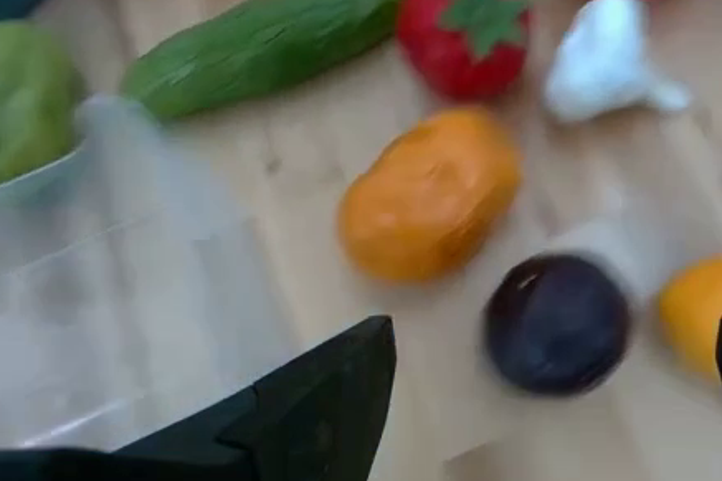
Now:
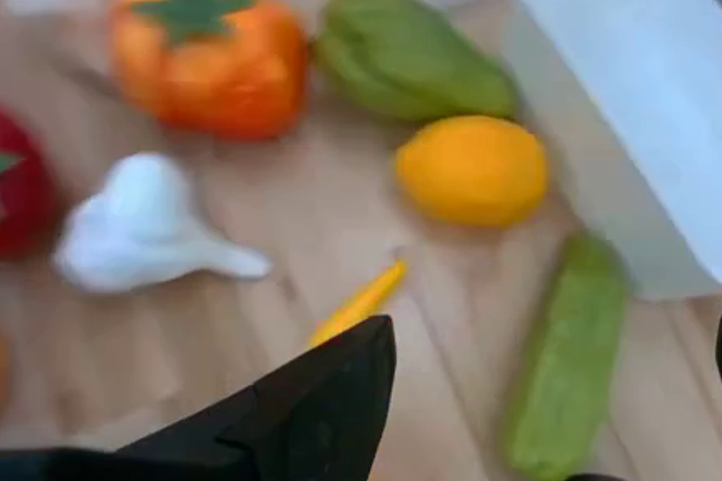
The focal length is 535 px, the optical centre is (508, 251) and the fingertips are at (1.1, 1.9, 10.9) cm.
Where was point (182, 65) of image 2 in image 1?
out of view
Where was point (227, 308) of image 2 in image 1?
[652, 140]
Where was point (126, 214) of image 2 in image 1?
[612, 37]
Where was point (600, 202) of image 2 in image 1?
out of view
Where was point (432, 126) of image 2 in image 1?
out of view
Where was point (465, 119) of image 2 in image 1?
out of view
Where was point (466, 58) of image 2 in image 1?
out of view
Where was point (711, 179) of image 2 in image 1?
out of view
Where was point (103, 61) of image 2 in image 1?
out of view
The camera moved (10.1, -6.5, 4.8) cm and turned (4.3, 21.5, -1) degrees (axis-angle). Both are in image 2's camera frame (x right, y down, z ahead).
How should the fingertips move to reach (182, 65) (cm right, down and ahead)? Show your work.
Match in image 1: out of view, so can't triangulate
Depth ≈ 21.6 cm
Right of the camera ≈ -13.3 cm
Down from the camera ≈ -7.6 cm
From the fingertips = (right, down, depth) − fingertips = (-13.3, -7.6, 21.6) − (1.1, 1.9, 10.9) = (-14.4, -9.5, 10.7) cm
Would the fingertips close on that exact spot? no
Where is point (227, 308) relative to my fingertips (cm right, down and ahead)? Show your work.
Match in image 1: (652, 140)
Lens distortion: small
With the camera's turn undone = (652, 140) rotated by (-4.3, -21.5, 1) degrees = (449, 185)
Disparity in x = 449 − 227 = 222 px
Pixels from centre = 449 − 508 = -59 px
Depth = (focal length × move right − pixels from centre × move ahead) / disparity = (535 × 10.1 − (-59) × 4.8) / 222 = (5403.5 − (-283.2)) / 222 = 5686.7 / 222 = 25.6 cm
Right of the camera ≈ -13.6 cm
Down from the camera ≈ 2.8 cm
From the fingertips = (right, down, depth) − fingertips = (-13.6, 2.8, 25.6) − (1.1, 1.9, 10.9) = (-14.7, 0.9, 14.7) cm
Would the fingertips close on that exact spot? no
